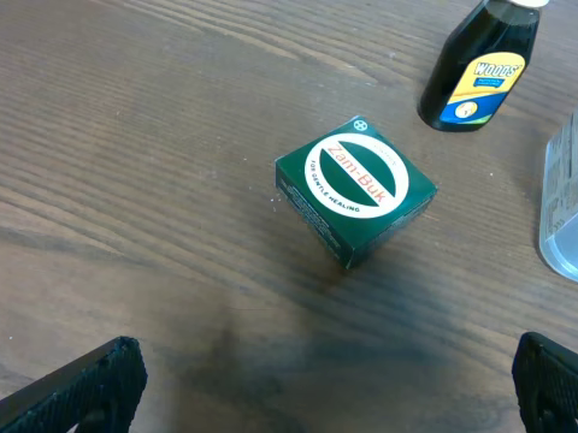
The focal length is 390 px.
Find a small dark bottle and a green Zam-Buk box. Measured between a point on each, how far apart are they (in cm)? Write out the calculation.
Small dark bottle: at (484, 65), depth ≈ 22.5 cm
Green Zam-Buk box: at (355, 189), depth ≈ 20.4 cm
Difference across the image ≈ 10.6 cm
Depth difference = 22.5 − 20.4 = 2.1 cm
Total distance = √(difference across the image² + depth difference²) = √(10.6² + 2.1²) = 10.8 cm
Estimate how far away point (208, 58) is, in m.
0.279
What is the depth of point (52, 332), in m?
0.175
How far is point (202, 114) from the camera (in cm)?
25.1
